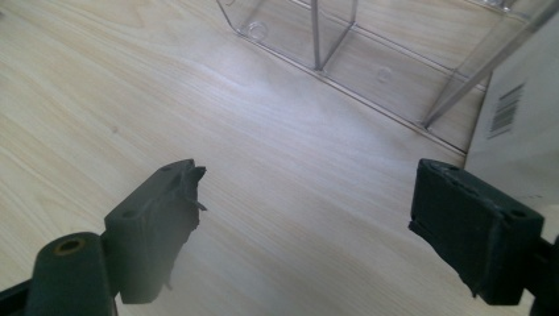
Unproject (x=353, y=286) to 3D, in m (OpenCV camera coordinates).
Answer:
(0.046, 0.080, 0.176)

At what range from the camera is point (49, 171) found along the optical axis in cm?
23.5

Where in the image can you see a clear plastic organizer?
(317, 40)

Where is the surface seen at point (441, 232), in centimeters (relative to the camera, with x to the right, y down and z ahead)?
(4.7, 2.2, 8.2)

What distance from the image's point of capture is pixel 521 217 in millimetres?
63

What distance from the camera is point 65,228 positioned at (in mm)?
222

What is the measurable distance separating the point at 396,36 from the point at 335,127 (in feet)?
0.259

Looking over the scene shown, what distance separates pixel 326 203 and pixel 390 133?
6.3 cm

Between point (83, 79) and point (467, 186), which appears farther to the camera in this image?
point (83, 79)

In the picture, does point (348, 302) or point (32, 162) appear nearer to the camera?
point (348, 302)

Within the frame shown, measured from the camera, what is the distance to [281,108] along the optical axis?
208mm

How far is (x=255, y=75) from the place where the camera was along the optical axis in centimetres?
21.7

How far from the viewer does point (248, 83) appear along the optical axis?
0.216 metres

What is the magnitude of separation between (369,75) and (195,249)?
0.172m

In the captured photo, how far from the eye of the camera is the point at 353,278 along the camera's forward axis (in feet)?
0.580

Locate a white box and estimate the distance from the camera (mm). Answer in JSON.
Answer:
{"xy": [521, 119], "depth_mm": 131}

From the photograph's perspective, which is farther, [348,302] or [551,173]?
[348,302]

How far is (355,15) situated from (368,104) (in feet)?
0.234

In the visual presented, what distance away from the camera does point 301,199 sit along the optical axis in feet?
0.632
